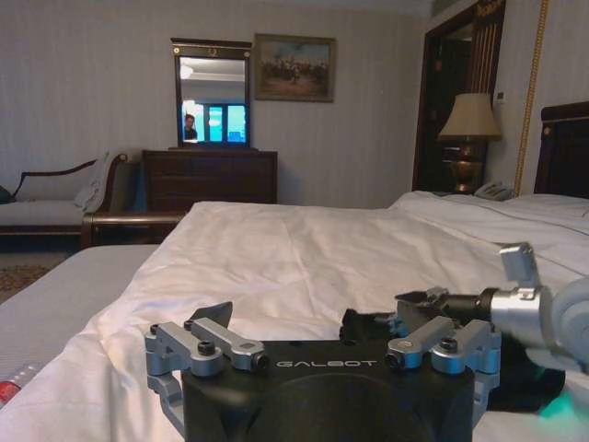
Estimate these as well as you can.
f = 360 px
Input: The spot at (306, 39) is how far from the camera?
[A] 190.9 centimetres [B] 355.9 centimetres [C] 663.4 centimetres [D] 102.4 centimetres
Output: [B]
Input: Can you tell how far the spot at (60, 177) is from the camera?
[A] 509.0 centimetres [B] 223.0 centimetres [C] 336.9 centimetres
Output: [C]
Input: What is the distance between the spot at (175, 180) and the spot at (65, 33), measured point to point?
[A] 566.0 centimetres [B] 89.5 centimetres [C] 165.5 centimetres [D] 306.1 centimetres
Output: [C]
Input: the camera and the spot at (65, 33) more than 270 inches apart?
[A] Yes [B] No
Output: [B]
